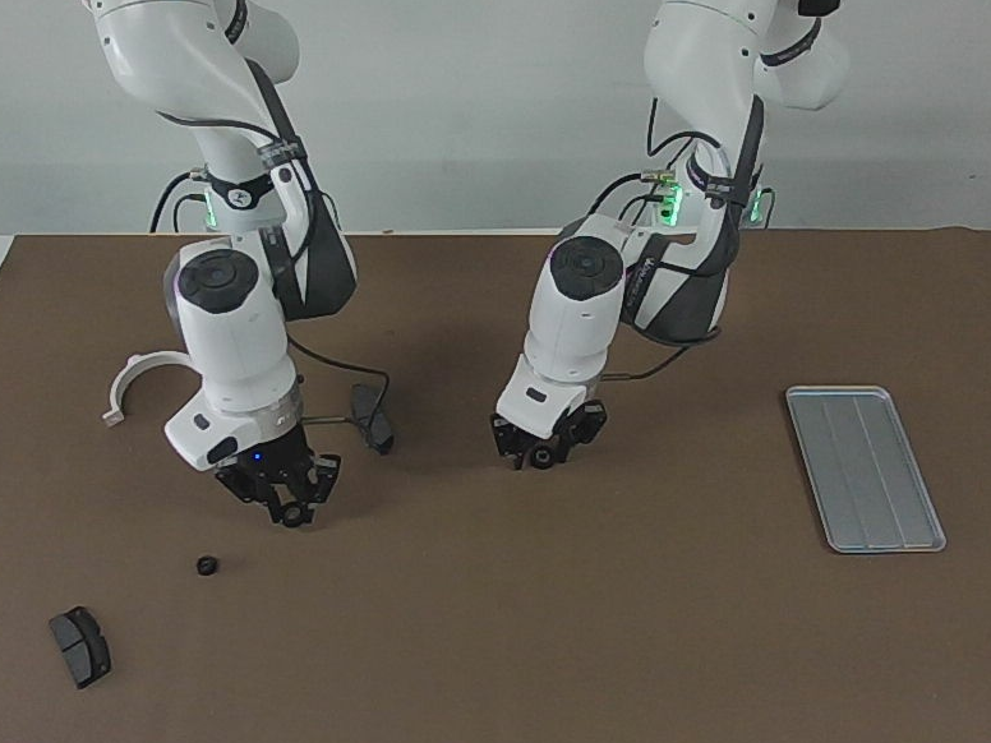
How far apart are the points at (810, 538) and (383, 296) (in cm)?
66.7
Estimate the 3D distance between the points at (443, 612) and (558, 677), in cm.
14.5
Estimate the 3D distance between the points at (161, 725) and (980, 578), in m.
0.931
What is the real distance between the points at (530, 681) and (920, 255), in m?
0.899
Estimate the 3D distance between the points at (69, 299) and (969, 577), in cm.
125.1
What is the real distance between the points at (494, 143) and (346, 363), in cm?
98.5
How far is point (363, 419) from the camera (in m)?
1.019
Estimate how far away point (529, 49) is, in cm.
168.5
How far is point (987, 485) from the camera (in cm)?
99.5
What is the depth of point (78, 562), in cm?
90.9
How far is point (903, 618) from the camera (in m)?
0.890
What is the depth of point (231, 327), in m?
0.664
